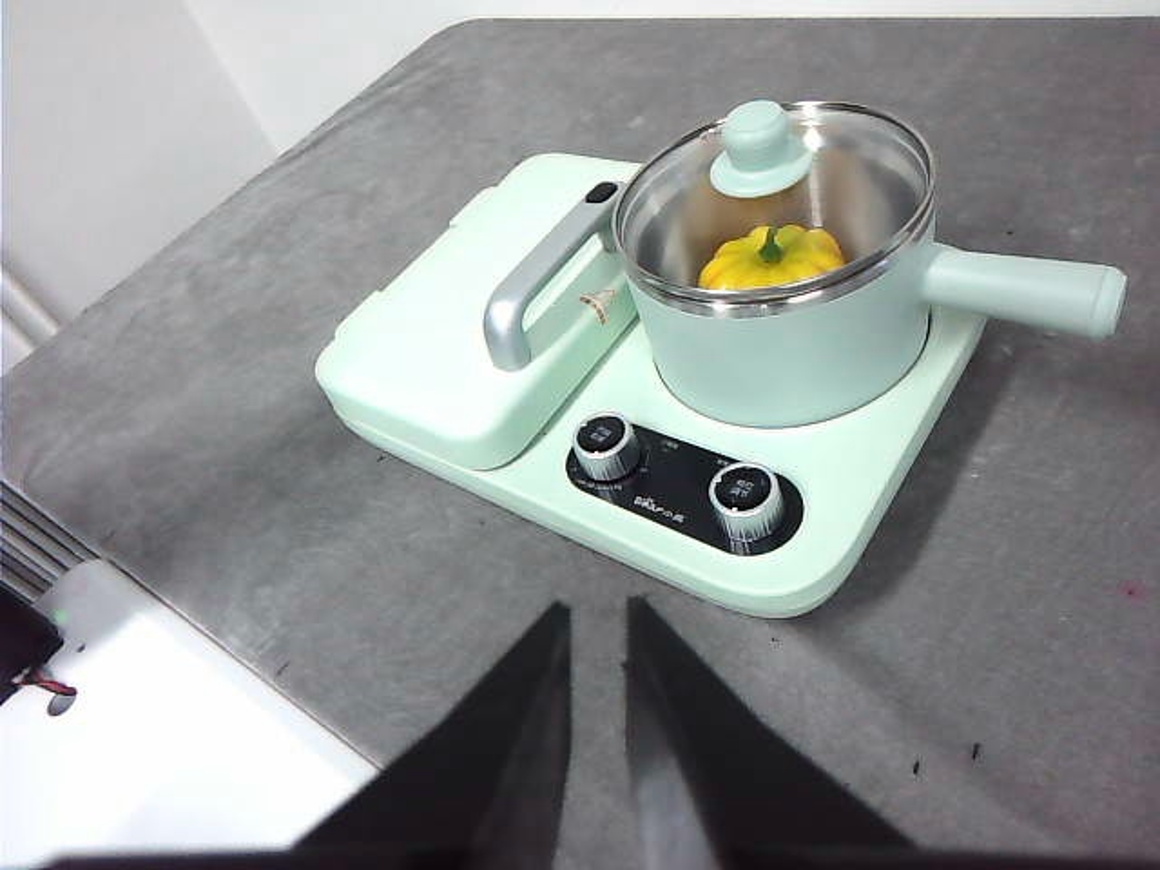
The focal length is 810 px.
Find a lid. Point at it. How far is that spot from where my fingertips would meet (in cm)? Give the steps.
Where the fingertips would meet: at (601, 628), depth ~ 12.3 cm
Lid: at (840, 167), depth ~ 43.0 cm
Ahead = object depth - fingertip depth = 43.0 - 12.3 = 30.7 cm
Right of the fingertips ~ 12.8 cm
Down from the fingertips ~ -16.9 cm
Total distance = sqrt(ahead**2 + right**2 + down**2) = sqrt(30.7**2 + 12.8**2 + (-16.9)**2) = 37.3 cm
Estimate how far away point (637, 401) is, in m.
0.474
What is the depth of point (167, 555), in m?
0.575
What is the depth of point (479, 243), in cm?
56.2
